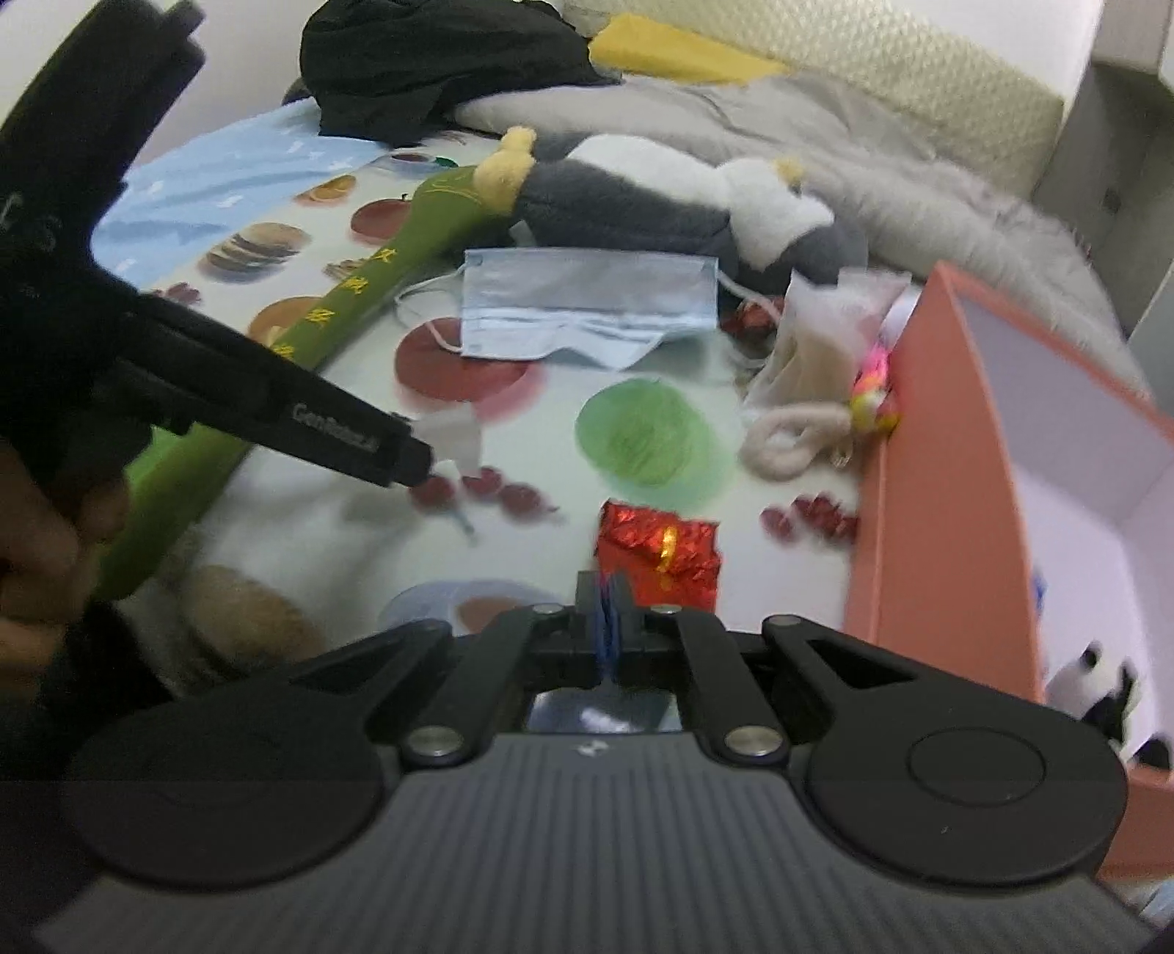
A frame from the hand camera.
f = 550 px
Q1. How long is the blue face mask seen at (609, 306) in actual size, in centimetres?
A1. 17.8

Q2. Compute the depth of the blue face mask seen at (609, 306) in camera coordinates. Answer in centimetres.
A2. 35.4

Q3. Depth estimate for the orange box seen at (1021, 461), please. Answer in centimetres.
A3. 35.4

